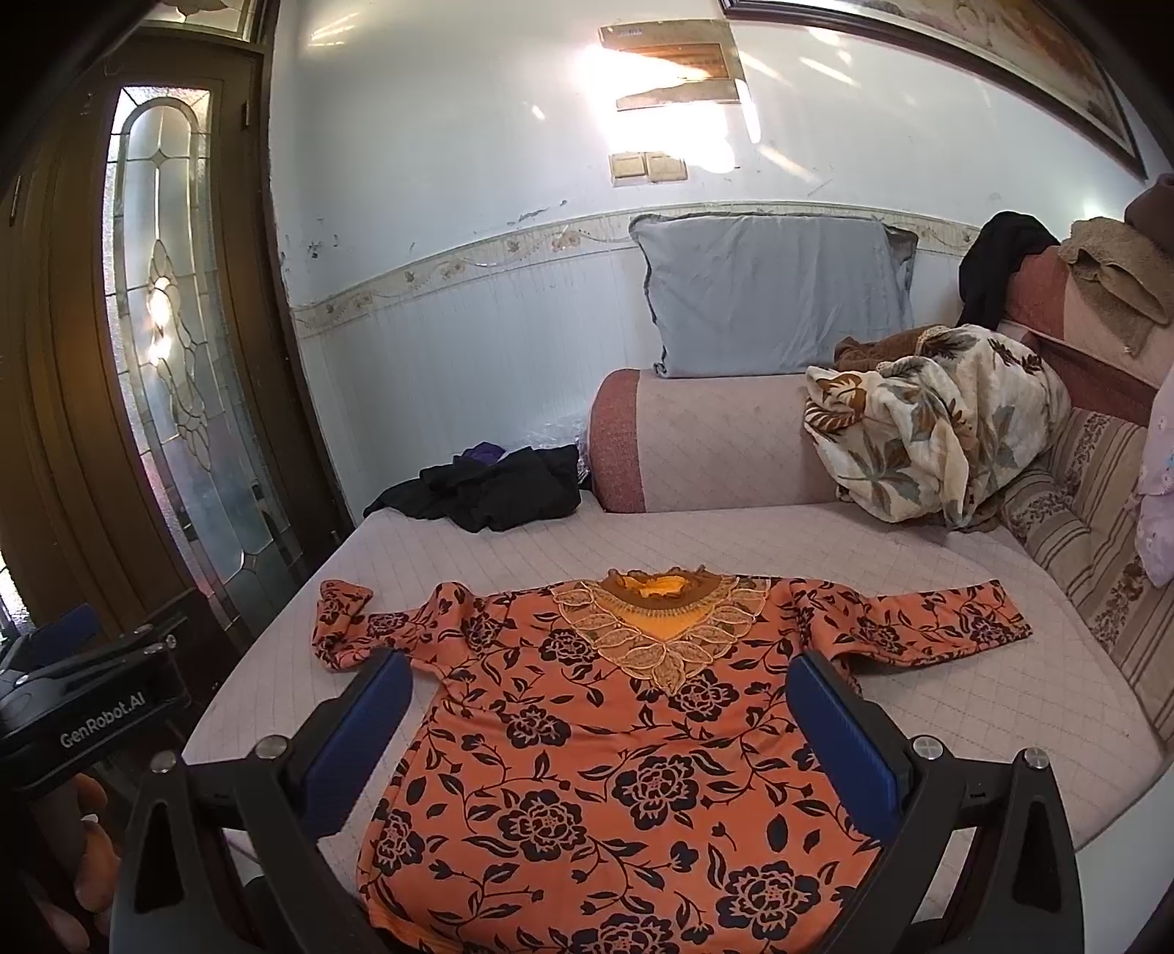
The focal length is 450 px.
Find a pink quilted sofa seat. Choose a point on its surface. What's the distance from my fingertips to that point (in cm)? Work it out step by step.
Where the fingertips would meet: at (597, 641), depth ≈ 12.9 cm
Pink quilted sofa seat: at (670, 442), depth ≈ 82.0 cm
Ahead = object depth - fingertip depth = 82.0 - 12.9 = 69.1 cm
Right of the fingertips ≈ 14.0 cm
Down from the fingertips ≈ -17.3 cm
Distance = √(ahead² + right² + down²) = √(69.1² + 14.0² + (-17.3)²) = 72.6 cm
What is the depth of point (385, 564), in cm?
76.5
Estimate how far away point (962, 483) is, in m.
0.507
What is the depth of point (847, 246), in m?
0.733
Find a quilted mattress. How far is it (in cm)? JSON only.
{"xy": [789, 541], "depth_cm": 66.8}
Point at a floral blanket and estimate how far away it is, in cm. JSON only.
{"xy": [931, 432], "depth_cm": 55.6}
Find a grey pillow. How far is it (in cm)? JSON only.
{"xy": [752, 293], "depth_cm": 81.2}
